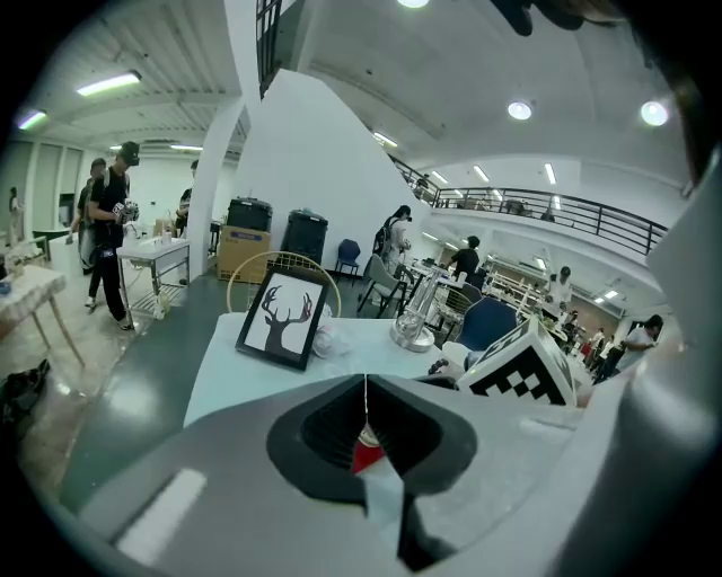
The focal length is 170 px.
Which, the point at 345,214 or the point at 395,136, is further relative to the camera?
the point at 395,136

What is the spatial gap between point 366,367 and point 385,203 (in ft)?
11.743

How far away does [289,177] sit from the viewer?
7.655 feet

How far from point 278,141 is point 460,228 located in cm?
462.1

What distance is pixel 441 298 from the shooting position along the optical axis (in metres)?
2.193

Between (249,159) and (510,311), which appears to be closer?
(510,311)

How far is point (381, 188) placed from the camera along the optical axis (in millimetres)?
3151

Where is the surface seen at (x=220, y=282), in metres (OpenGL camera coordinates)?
(-1.749, 0.103, -1.747)

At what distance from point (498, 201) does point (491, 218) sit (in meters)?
0.724

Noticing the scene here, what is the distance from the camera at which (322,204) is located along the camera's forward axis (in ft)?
8.978

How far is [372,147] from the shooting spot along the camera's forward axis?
2740 millimetres

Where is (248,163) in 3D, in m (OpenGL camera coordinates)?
(-1.758, 1.965, -1.983)

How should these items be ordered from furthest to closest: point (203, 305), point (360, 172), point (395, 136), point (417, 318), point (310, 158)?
point (395, 136) > point (360, 172) > point (310, 158) > point (203, 305) > point (417, 318)

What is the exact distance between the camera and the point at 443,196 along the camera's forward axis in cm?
476.6

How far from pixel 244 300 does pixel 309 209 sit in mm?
1861

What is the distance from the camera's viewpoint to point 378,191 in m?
3.136

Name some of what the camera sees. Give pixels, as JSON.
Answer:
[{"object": "tray", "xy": [359, 456]}]

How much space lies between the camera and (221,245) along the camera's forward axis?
5.497ft
